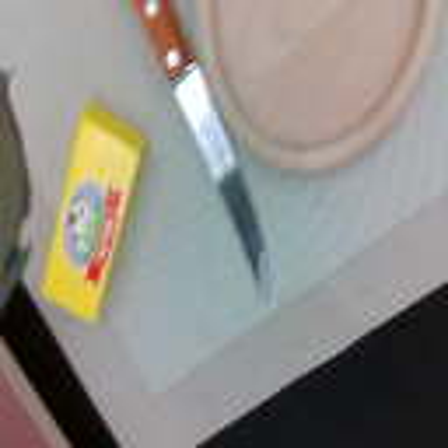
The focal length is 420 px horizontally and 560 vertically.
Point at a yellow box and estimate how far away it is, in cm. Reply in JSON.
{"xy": [106, 162], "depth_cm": 24.0}
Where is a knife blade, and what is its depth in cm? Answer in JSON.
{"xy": [194, 96], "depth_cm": 24.1}
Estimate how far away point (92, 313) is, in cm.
26.4
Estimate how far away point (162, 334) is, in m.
0.29
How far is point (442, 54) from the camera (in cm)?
23.8
